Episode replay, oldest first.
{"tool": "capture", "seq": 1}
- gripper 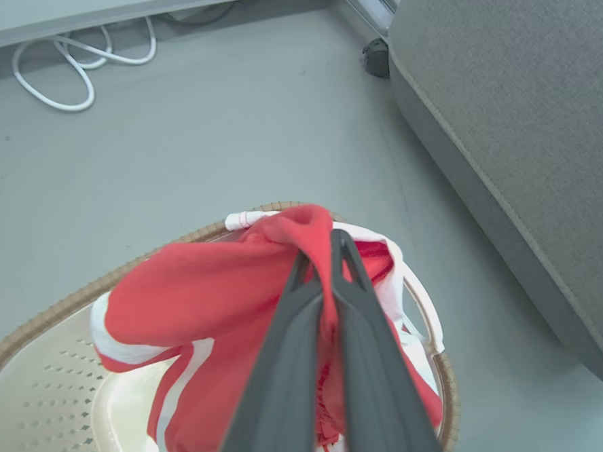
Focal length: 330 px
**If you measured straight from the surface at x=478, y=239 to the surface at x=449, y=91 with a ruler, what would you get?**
0.226 m.

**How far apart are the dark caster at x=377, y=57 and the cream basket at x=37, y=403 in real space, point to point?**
0.614 m.

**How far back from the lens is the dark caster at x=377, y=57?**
0.557 m.

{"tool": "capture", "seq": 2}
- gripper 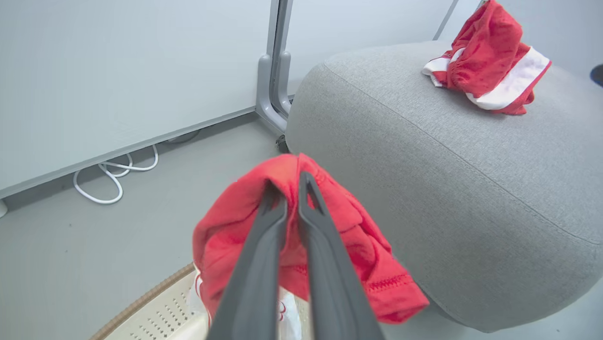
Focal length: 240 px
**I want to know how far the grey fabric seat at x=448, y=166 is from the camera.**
0.325 m.

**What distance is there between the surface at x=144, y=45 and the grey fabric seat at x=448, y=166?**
0.584 m.

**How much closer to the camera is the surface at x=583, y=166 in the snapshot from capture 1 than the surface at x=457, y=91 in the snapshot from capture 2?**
0.136 m.

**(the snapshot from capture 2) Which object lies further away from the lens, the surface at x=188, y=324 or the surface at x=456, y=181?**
The surface at x=188, y=324.

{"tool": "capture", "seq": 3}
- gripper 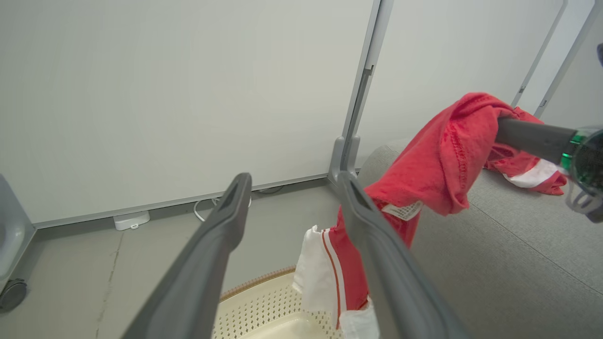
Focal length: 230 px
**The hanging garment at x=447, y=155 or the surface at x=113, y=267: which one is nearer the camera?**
The hanging garment at x=447, y=155.

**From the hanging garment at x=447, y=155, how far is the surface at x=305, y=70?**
0.598 m.

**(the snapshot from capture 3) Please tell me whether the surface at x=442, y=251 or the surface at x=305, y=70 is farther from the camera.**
The surface at x=305, y=70.

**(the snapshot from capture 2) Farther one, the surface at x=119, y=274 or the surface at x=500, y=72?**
The surface at x=119, y=274.

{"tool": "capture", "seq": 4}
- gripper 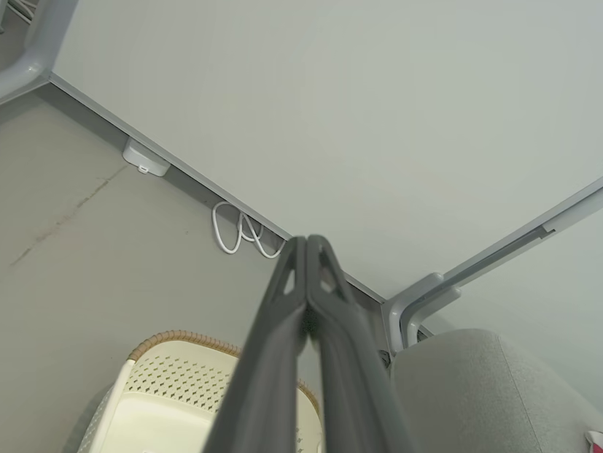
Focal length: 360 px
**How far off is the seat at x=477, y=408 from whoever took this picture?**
0.541 m.

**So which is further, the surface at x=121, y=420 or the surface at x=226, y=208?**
The surface at x=226, y=208.

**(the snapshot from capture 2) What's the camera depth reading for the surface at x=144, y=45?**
0.446 m.

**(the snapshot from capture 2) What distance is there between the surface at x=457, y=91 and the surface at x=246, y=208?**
0.440 m.

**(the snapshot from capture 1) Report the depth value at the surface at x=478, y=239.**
0.465 m.

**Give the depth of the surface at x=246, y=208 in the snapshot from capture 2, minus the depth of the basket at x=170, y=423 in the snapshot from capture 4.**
-0.409 m.

